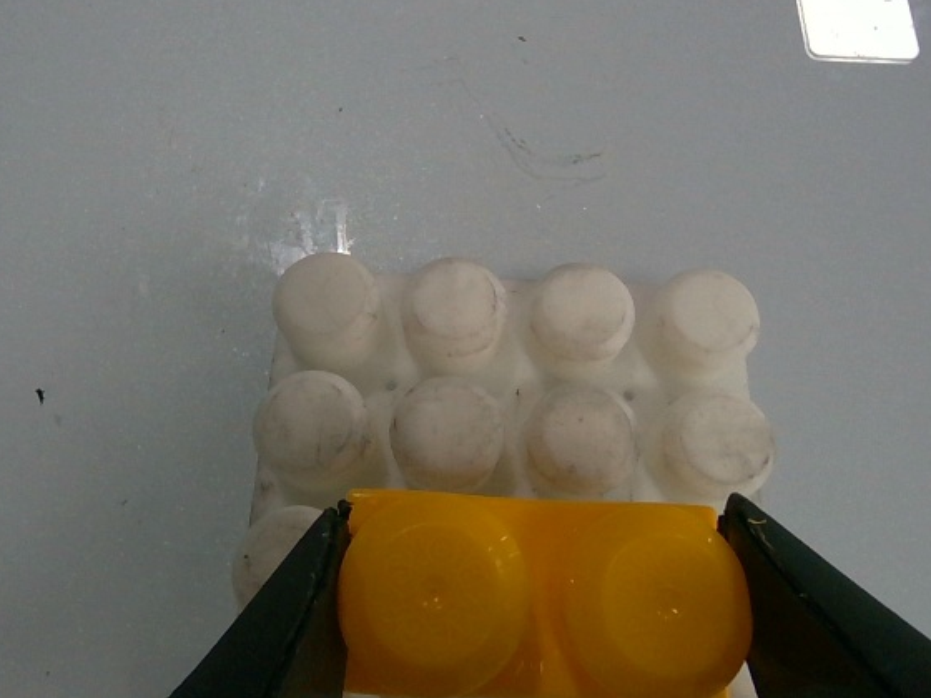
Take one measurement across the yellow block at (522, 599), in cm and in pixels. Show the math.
Real span ≈ 5.2 cm
Opposite edges: (339, 590), (749, 611)
Span in the image = sqrt((749 - 339)^2 + (611 - 590)^2) = 411 px
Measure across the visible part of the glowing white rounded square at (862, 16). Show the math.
Real span ≈ 4.0 cm
Opposite edges: (800, 16), (911, 16)
Span in the image = 911 - 800 = 111 px
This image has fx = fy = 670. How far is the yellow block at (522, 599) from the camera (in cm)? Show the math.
Distance = focal length * real span / span in the image = 670 * 5.2 / 411 = 8.5 cm
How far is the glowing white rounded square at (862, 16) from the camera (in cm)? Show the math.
Distance = focal length * real span / span in the image = 670 * 4.0 / 111 = 24.1 cm
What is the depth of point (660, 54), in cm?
22.6
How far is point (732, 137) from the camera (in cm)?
21.3
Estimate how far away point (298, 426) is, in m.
0.145
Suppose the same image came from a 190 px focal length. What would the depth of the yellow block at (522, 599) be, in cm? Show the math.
Distance = focal length * real span / span in the image = 190 * 5.2 / 411 = 2.4 cm
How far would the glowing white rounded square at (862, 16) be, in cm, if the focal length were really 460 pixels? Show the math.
Distance = focal length * real span / span in the image = 460 * 4.0 / 111 = 16.6 cm
